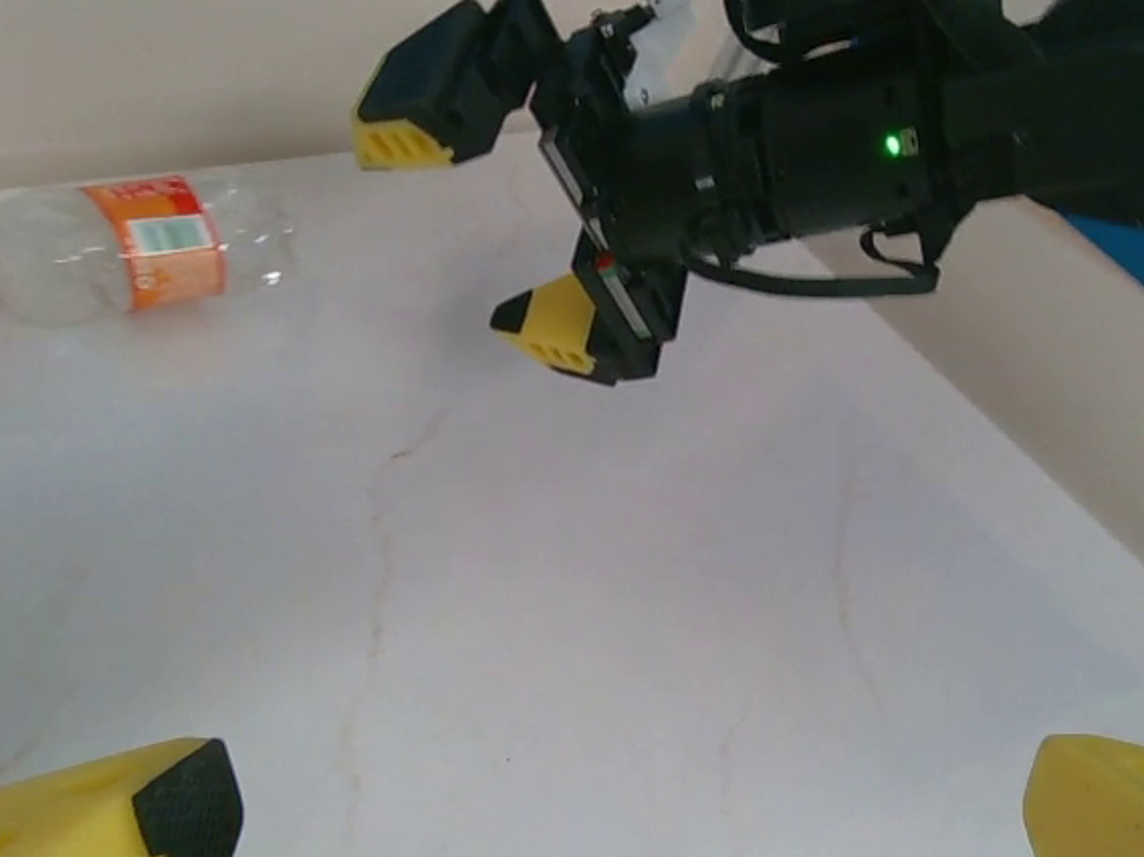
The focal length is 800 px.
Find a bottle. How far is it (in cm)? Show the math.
Location: (61, 257)
Endpoints: (121, 183), (134, 311)
Size in pixels = sqrt((134 - 121)**2 + (311 - 183)**2) = 129 px
Real size ~ 5.7 cm
Distance from the camera = focal length * real size / size in pixels = 800 * 5.7 / 129 = 35.3 cm
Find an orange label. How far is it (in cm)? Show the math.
Location: (174, 257)
Endpoints: (138, 182), (186, 299)
Size in pixels = sqrt((186 - 138)**2 + (299 - 182)**2) = 126 px
Real size ~ 5.5 cm
Distance from the camera = focal length * real size / size in pixels = 800 * 5.5 / 126 = 34.9 cm
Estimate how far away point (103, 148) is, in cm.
42.3
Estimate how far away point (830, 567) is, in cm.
46.6
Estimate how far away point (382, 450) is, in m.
0.393
